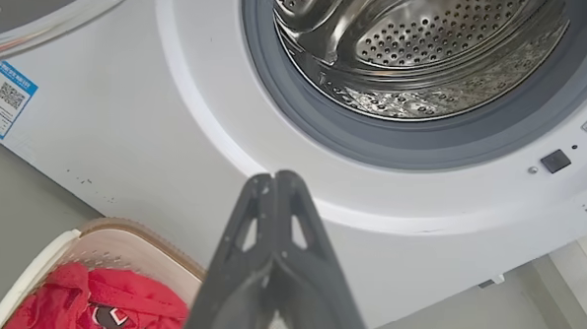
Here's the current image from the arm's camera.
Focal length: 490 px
The additional distance from the camera to the spot at 498,325, beyond the spot at 420,125, is 81.9 cm.
The distance separating the spot at 558,133 and the spot at 352,156 is roughly 20.8 cm.
Comparing the spot at 384,250 with the spot at 558,133, the nearer to the camera is the spot at 558,133.
From the lens, the spot at 549,120 is about 47.7 cm away.
Seen from the camera, the spot at 199,111 lies at a depth of 51.3 cm.
